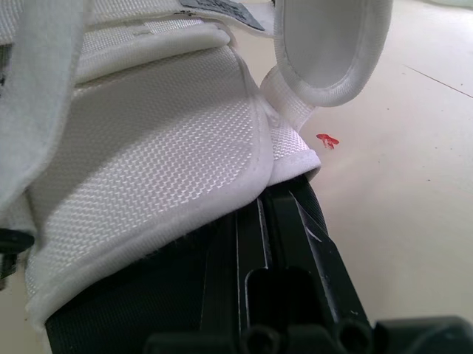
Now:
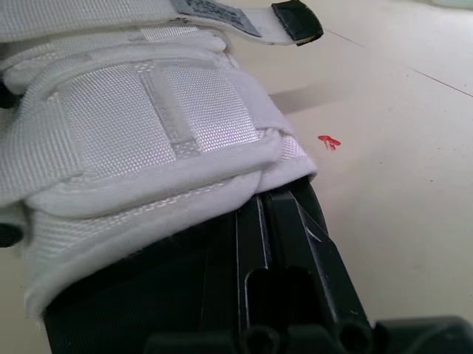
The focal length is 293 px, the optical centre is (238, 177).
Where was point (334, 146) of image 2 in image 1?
[332, 145]
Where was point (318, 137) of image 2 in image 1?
[317, 136]
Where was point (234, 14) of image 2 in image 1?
[236, 8]
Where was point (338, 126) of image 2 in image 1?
[337, 125]
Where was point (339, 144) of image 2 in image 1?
[337, 142]
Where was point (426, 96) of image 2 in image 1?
[423, 95]
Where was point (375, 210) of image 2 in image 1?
[374, 210]
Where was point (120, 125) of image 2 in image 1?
moved
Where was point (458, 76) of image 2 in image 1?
[454, 75]
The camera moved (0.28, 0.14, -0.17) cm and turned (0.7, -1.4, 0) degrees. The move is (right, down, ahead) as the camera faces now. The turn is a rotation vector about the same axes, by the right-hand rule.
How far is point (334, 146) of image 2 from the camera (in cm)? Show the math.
Match in image 1: (332, 145)
Lens distortion: small
With the camera's turn undone = (332, 145) rotated by (-0.7, 1.4, 0) degrees = (340, 148)
Parallax in x = 340 − 334 = 6 px, too small to triangulate
Estimated depth ≈ 15.2 cm
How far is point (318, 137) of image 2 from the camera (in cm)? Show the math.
Match in image 1: (317, 136)
Lens distortion: small
With the camera's turn undone = (317, 136) rotated by (-0.7, 1.4, 0) degrees = (325, 139)
Parallax in x = 325 − 318 = 7 px, too small to triangulate
Estimated depth ≈ 15.6 cm
